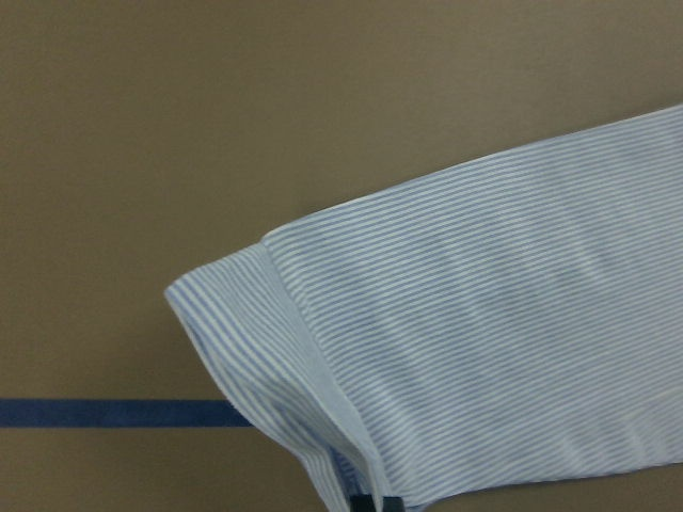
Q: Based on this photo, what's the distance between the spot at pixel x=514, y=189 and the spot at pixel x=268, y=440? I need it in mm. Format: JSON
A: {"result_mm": 154}
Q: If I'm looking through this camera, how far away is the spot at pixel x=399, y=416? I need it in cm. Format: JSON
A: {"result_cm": 20.2}
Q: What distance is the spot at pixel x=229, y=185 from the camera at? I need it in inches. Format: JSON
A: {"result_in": 7.9}
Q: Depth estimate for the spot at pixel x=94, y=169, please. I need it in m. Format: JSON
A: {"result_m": 0.190}
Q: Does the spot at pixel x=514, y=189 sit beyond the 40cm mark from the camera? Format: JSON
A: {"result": false}
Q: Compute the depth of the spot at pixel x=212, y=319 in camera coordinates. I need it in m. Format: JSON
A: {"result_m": 0.165}
